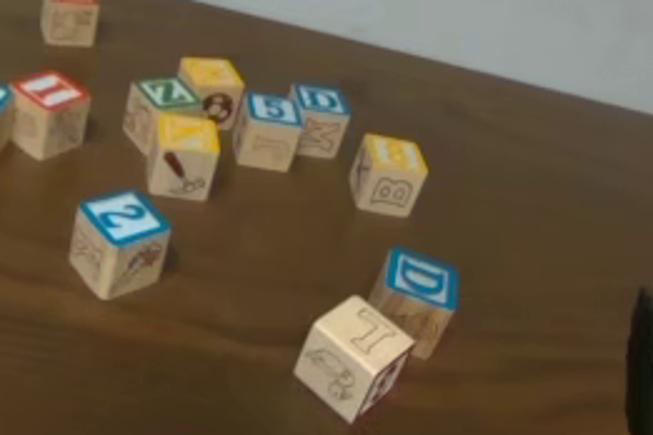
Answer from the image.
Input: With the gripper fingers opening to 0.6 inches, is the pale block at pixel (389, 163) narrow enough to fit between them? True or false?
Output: false
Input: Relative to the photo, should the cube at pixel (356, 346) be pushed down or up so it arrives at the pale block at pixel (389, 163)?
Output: up
